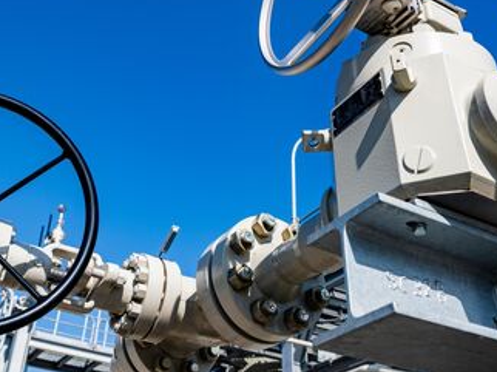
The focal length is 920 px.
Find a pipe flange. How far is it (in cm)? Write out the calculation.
Position in the image: (247, 295)
Opposite edges: (233, 227), (272, 344)
Span in the image = sqrt((272 - 233)^2 + (344 - 227)^2) = 123 px
True span: about 27.3 cm
Depth = focal length * true span / span in the image = 920 * 27.3 / 123 = 204.2 cm
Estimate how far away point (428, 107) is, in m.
1.529
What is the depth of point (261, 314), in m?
1.987
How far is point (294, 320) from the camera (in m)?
2.017
